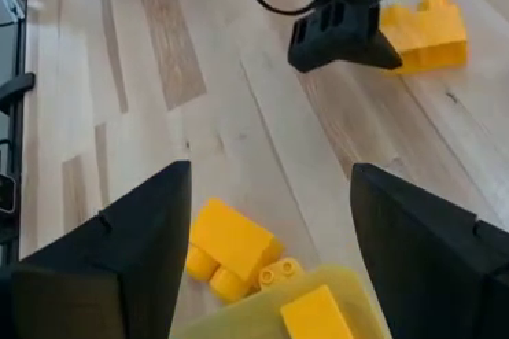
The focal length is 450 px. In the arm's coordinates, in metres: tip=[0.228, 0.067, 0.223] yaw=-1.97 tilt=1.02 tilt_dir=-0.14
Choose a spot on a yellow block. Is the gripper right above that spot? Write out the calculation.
Yellow block: at (424, 32)
Going straight down, the gripper lands at: (389, 328)
Error right in the picture ≈ 0.071 m
Error up in the picture ≈ 0.208 m
Picture right, in the arm's axes = (cos(yaw), sin(yaw)) = (cos(-1.97), sin(-1.97)) = (-0.389, -0.921)
Picture up, in the arm's axes = (-sin(yaw), cos(yaw)) = (0.921, -0.389)
Move = error right × picture right + error up × picture up = 0.071 × (-0.389, -0.921) + 0.208 × (0.921, -0.389) = (0.164, -0.146) m
New position = tip + move = (0.228, 0.067) + (0.164, -0.146) = (0.392, -0.079) m
Distance to move = √(0.164² + (-0.146)²) = 0.220 m
Lined up (within 0.02 m)? 0.220 ≥ 0.02, so no
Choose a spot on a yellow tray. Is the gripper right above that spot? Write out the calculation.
Yellow tray: at (247, 325)
Going straight down, the gripper lands at: (389, 328)
Error right in the picture ≈ -0.086 m
Error up in the picture ≈ 0.002 m
Picture right, in the arm's axes = (cos(yaw), sin(yaw)) = (cos(-1.97), sin(-1.97)) = (-0.389, -0.921)
Picture up, in the arm's axes = (-sin(yaw), cos(yaw)) = (0.921, -0.389)
Move = error right × picture right + error up × picture up = -0.086 × (-0.389, -0.921) + 0.002 × (0.921, -0.389) = (0.035, 0.078) m
New position = tip + move = (0.228, 0.067) + (0.035, 0.078) = (0.263, 0.145) m
Distance to move = √(0.035² + 0.078²) = 0.085 m
Lined up (within 0.02 m)? 0.085 ≥ 0.02, so no
